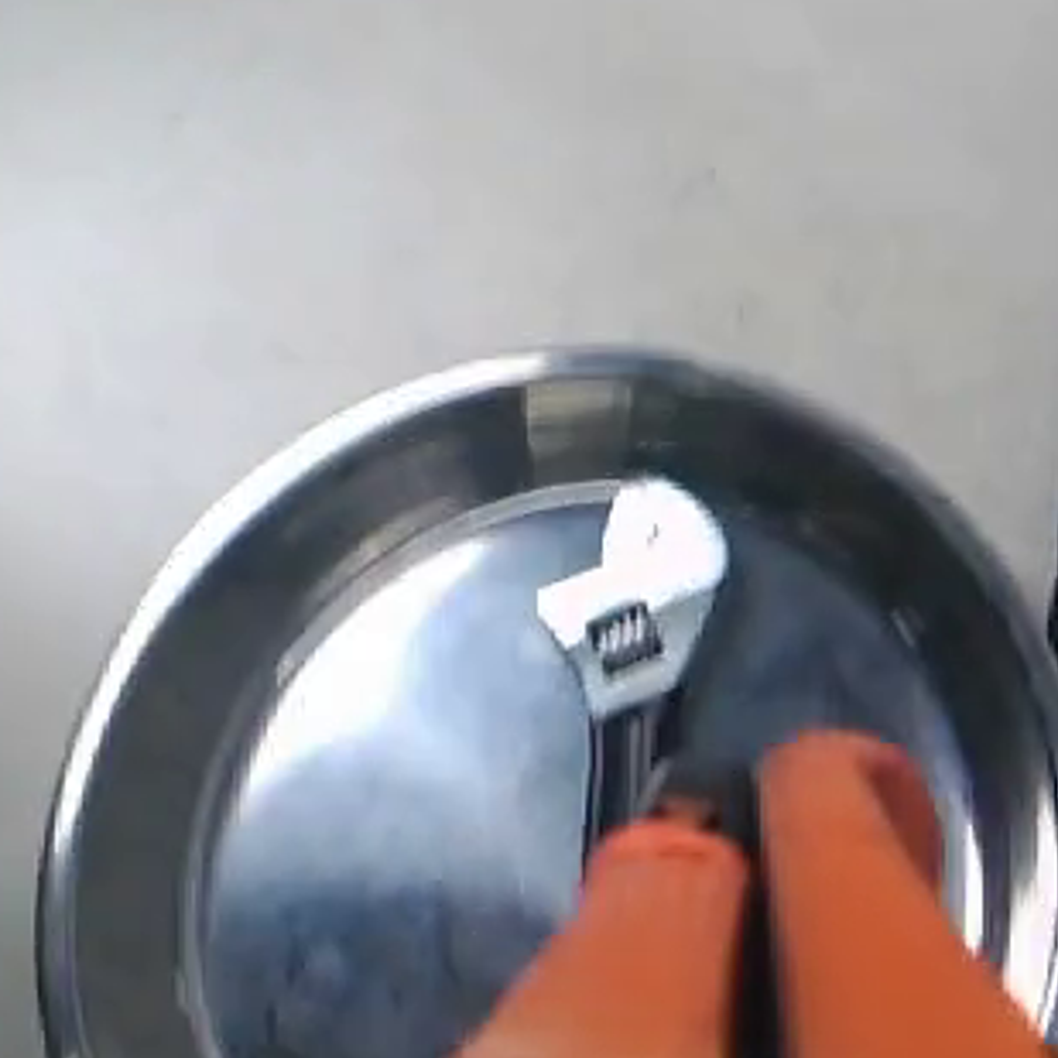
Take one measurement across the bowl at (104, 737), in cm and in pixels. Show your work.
True span ≈ 23.6 cm
Edges: (37, 888), (1036, 634)
Span in pixels = √((1036 − 37)² + (888 − 634)²) = 1031 px
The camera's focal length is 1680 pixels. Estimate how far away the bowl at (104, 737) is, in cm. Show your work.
Distance from the camera = focal length × true span / span in pixels = 1680 × 23.6 / 1031 = 38.5 cm
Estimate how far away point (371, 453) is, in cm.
42.9
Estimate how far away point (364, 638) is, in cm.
43.7
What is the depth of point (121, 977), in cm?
38.3
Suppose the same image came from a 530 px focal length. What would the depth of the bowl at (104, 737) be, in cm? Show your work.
Distance from the camera = focal length × true span / span in pixels = 530 × 23.6 / 1031 = 12.1 cm
